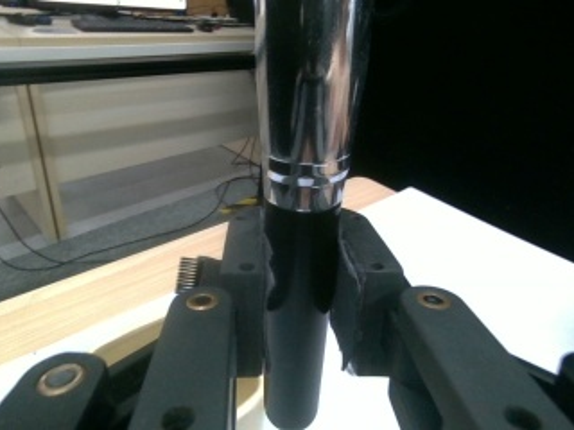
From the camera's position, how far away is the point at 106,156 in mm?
1405

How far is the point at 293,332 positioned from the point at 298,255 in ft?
0.07

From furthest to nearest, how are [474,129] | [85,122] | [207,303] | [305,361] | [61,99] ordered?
1. [85,122]
2. [61,99]
3. [474,129]
4. [305,361]
5. [207,303]

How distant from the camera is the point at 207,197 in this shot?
1892mm

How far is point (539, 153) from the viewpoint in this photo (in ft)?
3.15

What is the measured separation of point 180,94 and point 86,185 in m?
0.65

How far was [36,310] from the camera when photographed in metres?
0.37

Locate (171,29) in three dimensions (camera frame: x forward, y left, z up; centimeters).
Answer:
(140.7, 43.0, 68.9)

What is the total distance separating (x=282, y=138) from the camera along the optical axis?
2.89 inches

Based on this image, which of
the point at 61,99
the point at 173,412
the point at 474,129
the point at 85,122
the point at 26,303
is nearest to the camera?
the point at 173,412

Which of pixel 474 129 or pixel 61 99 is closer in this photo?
pixel 474 129

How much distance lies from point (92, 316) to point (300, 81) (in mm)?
384

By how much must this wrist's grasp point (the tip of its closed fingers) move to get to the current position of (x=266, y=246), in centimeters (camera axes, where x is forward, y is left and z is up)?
(-2.6, 0.6, 0.0)

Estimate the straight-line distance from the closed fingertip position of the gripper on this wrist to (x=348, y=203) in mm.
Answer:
543

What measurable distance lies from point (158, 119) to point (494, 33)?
1138mm

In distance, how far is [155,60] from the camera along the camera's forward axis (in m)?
0.99

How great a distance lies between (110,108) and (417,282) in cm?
124.9

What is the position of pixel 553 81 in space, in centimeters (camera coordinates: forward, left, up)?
(90.5, -59.1, 29.8)

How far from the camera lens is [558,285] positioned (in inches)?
19.93

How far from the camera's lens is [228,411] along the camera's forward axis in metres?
0.05

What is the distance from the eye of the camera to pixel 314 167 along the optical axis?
7.5 cm

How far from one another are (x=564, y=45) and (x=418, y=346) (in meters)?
1.06

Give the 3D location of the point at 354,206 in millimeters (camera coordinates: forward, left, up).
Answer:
(637, -107, 13)

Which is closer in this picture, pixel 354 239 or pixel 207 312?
pixel 207 312

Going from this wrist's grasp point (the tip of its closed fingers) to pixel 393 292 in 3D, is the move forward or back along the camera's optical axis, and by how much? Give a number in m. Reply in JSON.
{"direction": "back", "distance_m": 0.036}

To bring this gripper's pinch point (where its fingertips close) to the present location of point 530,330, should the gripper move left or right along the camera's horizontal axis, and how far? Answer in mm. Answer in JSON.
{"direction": "right", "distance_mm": 255}

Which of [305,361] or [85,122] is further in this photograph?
[85,122]
